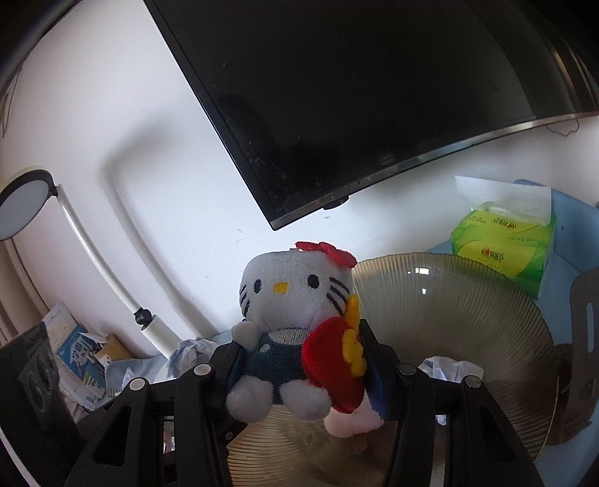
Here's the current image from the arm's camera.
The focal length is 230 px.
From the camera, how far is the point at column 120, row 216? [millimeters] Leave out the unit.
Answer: 327
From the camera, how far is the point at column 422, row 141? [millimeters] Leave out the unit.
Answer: 180
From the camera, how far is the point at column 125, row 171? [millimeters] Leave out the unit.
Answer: 291
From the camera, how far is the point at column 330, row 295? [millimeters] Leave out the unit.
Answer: 94
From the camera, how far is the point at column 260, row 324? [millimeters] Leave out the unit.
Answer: 92
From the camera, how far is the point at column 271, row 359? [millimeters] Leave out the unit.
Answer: 80
